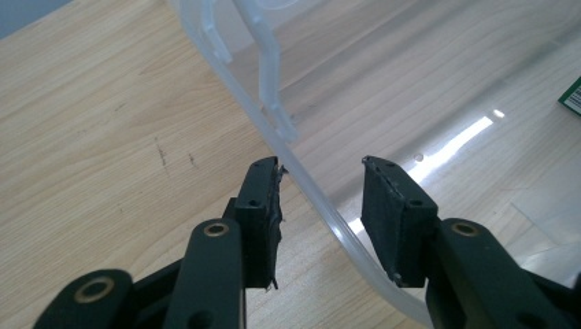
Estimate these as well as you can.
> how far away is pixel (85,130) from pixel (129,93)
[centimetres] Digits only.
5.0
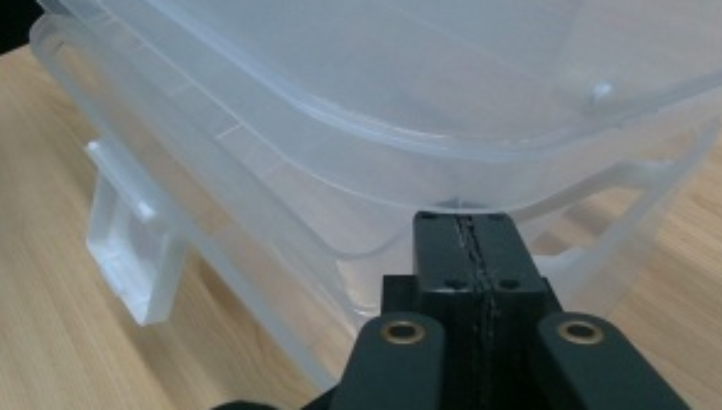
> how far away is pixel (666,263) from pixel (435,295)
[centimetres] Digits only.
23.8
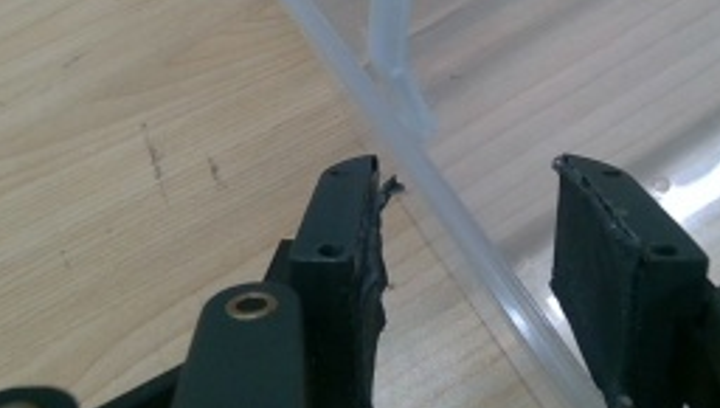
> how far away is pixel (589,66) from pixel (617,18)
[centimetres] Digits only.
2.6
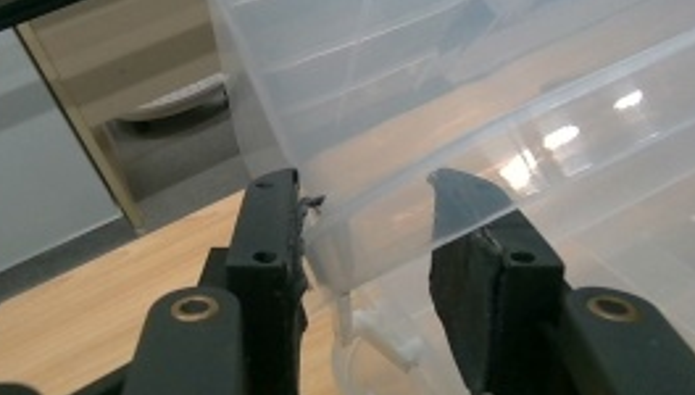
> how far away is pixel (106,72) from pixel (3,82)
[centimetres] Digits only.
22.3
